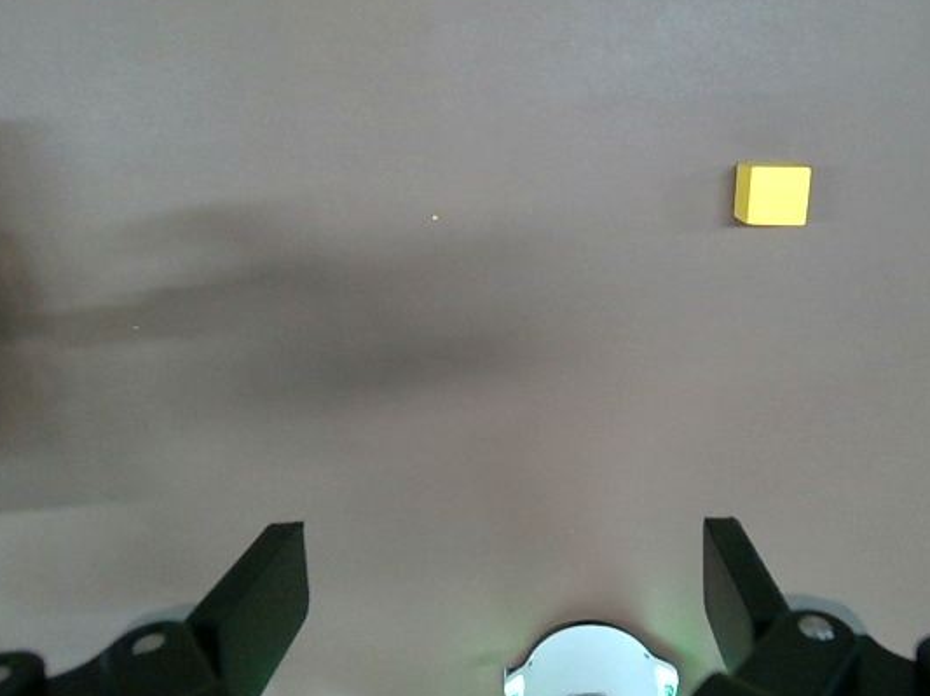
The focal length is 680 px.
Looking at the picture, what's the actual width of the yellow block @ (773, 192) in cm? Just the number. 6.0
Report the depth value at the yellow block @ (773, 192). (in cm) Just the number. 55.9
